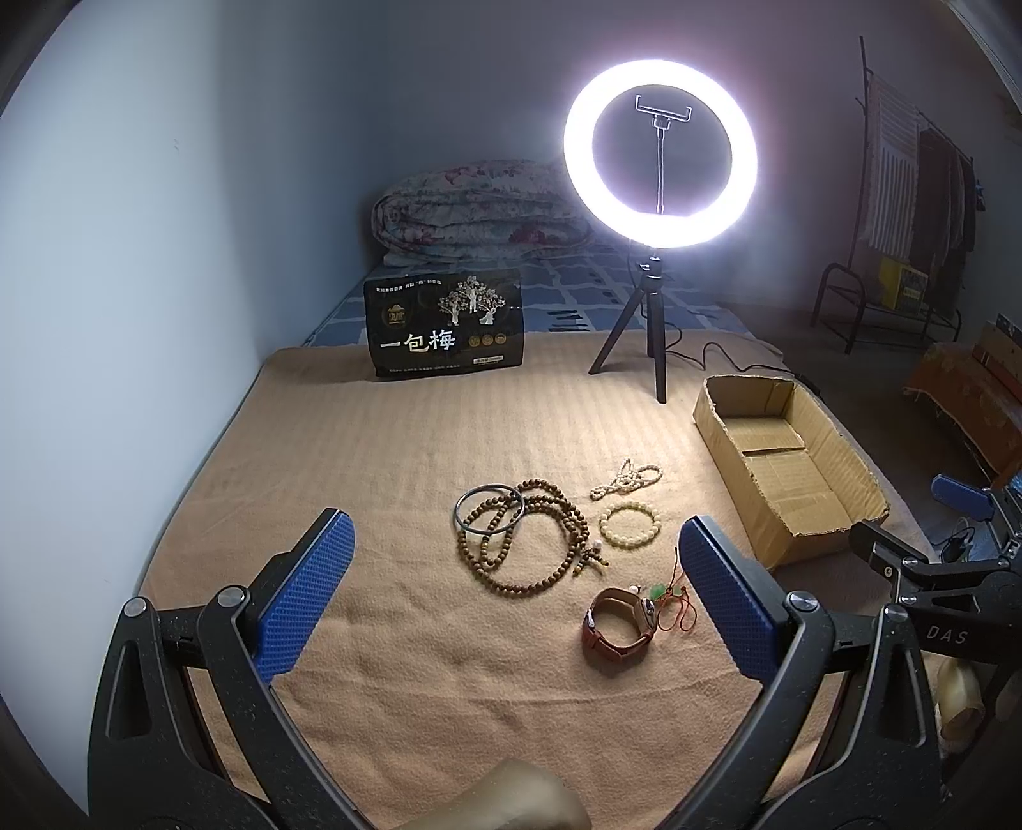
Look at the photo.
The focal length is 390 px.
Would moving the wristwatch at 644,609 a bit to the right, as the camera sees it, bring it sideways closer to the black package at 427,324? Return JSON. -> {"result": "no"}
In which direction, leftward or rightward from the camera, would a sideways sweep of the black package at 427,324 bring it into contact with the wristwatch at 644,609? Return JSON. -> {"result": "rightward"}
